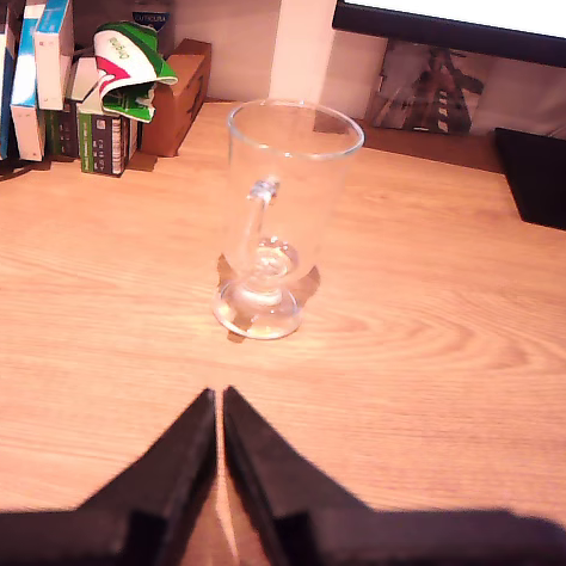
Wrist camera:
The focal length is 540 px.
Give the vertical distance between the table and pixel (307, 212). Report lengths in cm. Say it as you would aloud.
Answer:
Eight centimetres
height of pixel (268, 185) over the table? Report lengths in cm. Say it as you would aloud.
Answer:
Ten centimetres
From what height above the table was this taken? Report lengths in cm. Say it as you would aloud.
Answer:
Twenty-one centimetres
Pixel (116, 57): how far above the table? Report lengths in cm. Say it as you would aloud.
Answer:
Seven centimetres
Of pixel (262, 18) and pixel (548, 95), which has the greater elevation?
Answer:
Pixel (262, 18)
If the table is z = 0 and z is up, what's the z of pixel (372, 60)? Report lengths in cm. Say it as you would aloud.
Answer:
Six centimetres
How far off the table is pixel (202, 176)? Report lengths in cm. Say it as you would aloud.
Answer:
Zero centimetres
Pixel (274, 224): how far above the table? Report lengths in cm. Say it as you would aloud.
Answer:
Eight centimetres
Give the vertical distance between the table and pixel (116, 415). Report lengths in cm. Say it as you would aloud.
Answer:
Zero centimetres
